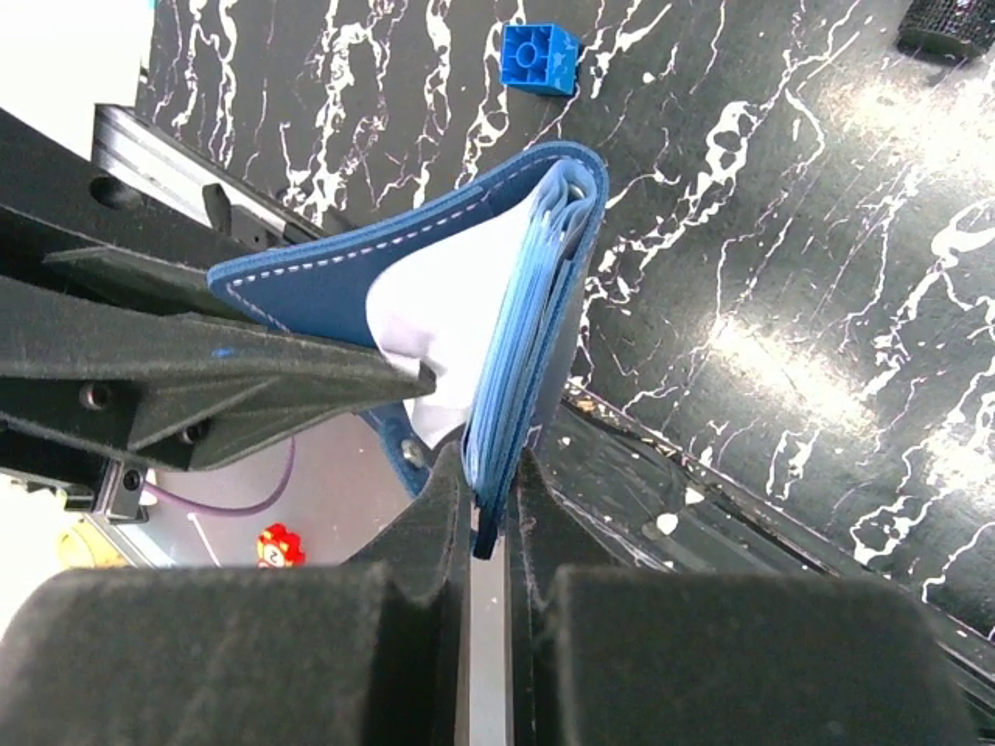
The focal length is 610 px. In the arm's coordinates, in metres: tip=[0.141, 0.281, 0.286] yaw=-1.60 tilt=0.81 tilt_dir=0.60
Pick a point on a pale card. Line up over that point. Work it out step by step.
Pale card: pixel (428, 333)
Where the gripper would land: (726, 323)
Offset right in the picture ≈ -0.009 m
Offset up in the picture ≈ 0.032 m
Picture right, in the arm's axes = (cos(yaw), sin(yaw)) = (cos(-1.60), sin(-1.60)) = (-0.029, -1.000)
Picture up, in the arm's axes = (-sin(yaw), cos(yaw)) = (1.000, -0.029)
Move = offset right * picture right + offset up * picture up = -0.009 * (-0.029, -1.000) + 0.032 * (1.000, -0.029) = (0.032, 0.008) m
Goal = tip + move = (0.141, 0.281) + (0.032, 0.008) = (0.173, 0.289) m
Length of the move = sqrt(0.032^2 + 0.008^2) = 0.033 m
Lined up before moving (within 0.02 m)? 0.033 >= 0.02, so no
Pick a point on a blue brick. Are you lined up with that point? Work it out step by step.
Blue brick: pixel (540, 53)
Where the gripper would land: (726, 323)
Offset right in the picture ≈ -0.109 m
Offset up in the picture ≈ 0.155 m
Picture right, in the arm's axes = (cos(yaw), sin(yaw)) = (cos(-1.60), sin(-1.60)) = (-0.029, -1.000)
Picture up, in the arm's axes = (-sin(yaw), cos(yaw)) = (1.000, -0.029)
Move = offset right * picture right + offset up * picture up = -0.109 * (-0.029, -1.000) + 0.155 * (1.000, -0.029) = (0.158, 0.105) m
Goal = tip + move = (0.141, 0.281) + (0.158, 0.105) = (0.299, 0.386) m
Length of the move = sqrt(0.158^2 + 0.105^2) = 0.190 m
Lined up (within 0.02 m)? 0.190 >= 0.02, so no
